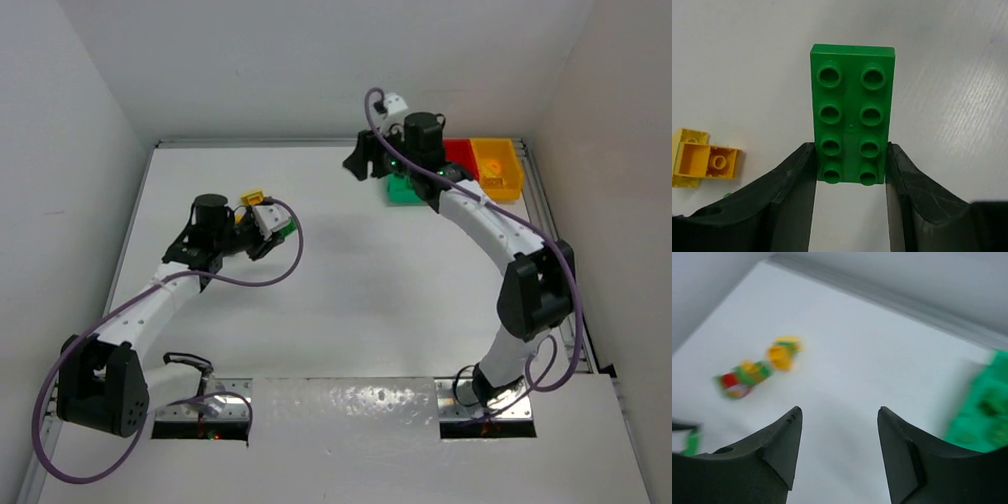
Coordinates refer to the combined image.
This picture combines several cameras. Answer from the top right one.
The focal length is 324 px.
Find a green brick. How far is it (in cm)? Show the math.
Location: (851, 99)
Edge pixels: (813, 113), (889, 116)
Size in pixels = √((889 - 813)² + (116 - 113)²) = 76 px
Actual size ≈ 3.0 cm
Distance = focal length × actual size / size in pixels = 324 × 3.0 / 76 = 12.8 cm
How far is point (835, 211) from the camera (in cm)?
31.3
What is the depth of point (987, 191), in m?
0.279
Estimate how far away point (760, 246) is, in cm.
6.9
